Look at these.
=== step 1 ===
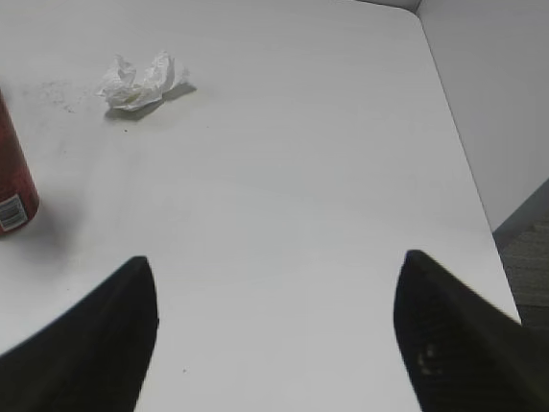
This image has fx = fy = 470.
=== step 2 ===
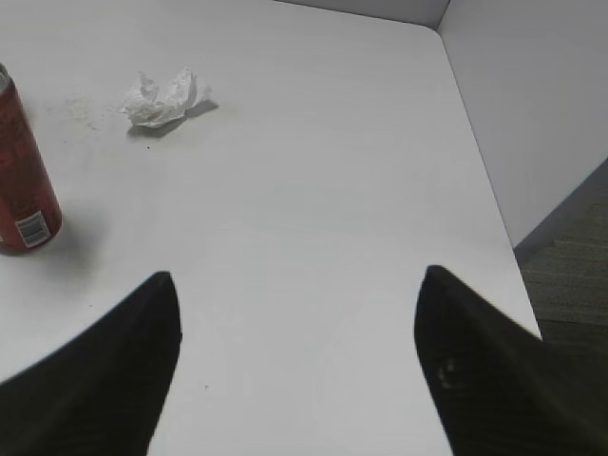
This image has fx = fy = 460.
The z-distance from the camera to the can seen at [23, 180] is 0.310 metres.
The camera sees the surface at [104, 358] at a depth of 0.079 metres.
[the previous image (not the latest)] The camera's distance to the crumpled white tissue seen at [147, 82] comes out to 0.458 metres.
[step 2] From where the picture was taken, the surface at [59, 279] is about 0.346 metres away.
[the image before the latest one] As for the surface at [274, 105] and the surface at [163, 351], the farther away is the surface at [274, 105].
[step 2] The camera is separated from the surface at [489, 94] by 0.508 metres.
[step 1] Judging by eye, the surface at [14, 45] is 0.485 metres from the camera.
